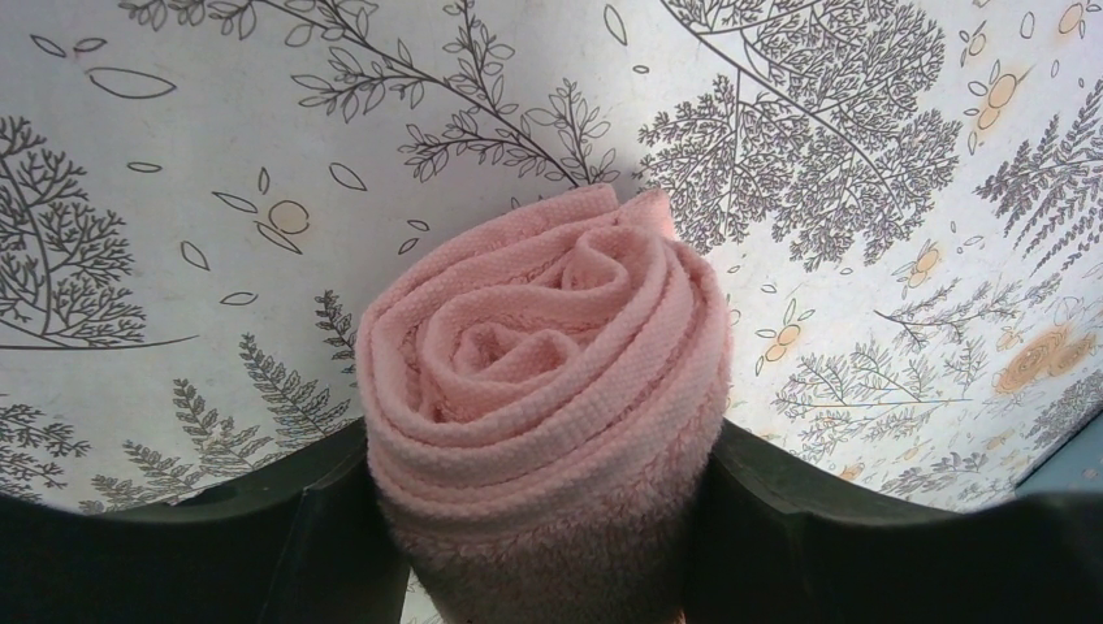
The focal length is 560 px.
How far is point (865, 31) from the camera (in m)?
0.138
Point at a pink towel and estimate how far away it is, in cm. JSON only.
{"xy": [545, 343], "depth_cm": 10.4}
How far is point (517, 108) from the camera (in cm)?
11.6
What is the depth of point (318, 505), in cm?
7.4
